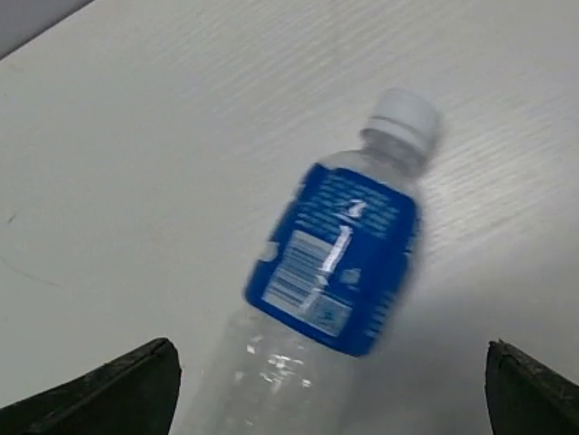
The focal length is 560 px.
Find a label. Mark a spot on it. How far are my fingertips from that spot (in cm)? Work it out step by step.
Where the fingertips would meet: pixel (329, 354), depth: about 14.9 cm
Label: pixel (329, 271), depth: about 22.5 cm
Forward = object depth - fingertip depth = 22.5 - 14.9 = 7.6 cm
Right of the fingertips: about -0.3 cm
Down from the fingertips: about -2.5 cm
Distance = sqrt(forward^2 + right^2 + down^2) = sqrt(7.6^2 + (-0.3)^2 + (-2.5)^2) = 8.0 cm
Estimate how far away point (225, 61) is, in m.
0.292
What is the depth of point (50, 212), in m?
0.310
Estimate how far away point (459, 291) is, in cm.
27.9
